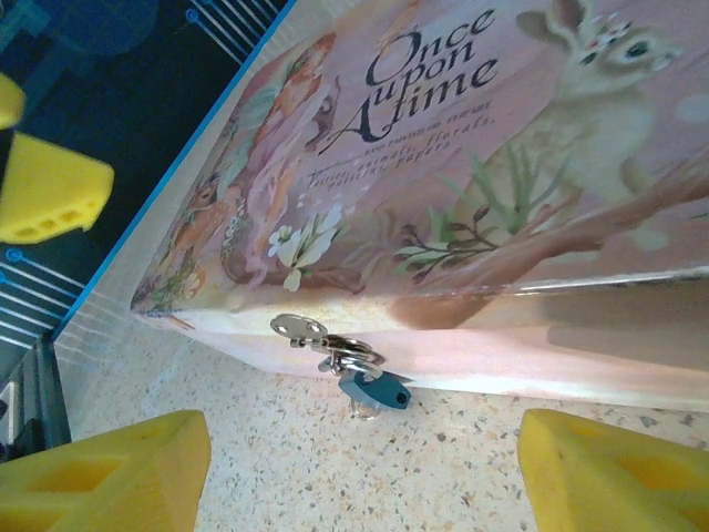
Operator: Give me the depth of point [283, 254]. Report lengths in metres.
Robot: 0.148 m
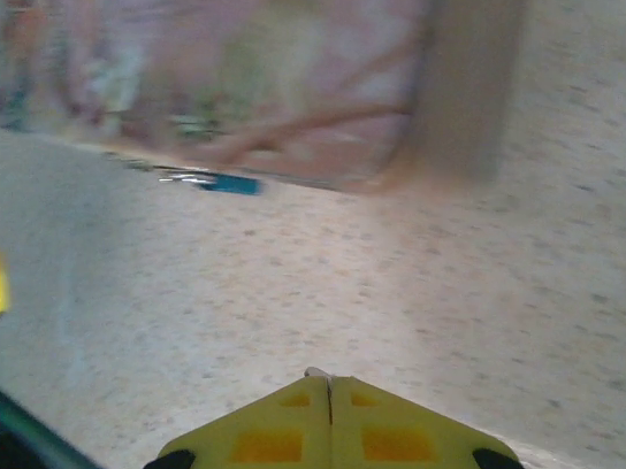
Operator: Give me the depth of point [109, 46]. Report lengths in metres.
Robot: 0.172 m
